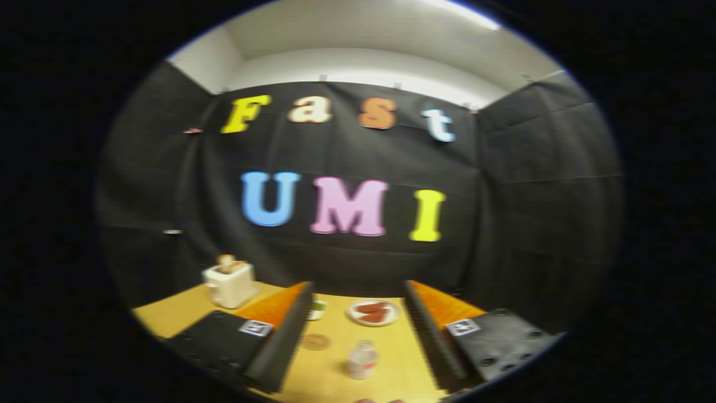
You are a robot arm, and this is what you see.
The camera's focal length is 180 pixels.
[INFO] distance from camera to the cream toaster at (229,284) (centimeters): 45.0
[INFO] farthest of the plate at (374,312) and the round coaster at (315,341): plate
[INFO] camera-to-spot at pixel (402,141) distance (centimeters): 90.8
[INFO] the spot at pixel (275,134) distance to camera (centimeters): 84.8
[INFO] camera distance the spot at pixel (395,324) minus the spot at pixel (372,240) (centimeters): -33.2
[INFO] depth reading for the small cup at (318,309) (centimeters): 58.0
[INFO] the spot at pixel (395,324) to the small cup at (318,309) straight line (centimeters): 29.5
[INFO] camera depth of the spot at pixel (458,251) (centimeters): 89.5
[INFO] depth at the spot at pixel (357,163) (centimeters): 87.5
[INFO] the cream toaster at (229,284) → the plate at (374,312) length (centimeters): 54.8
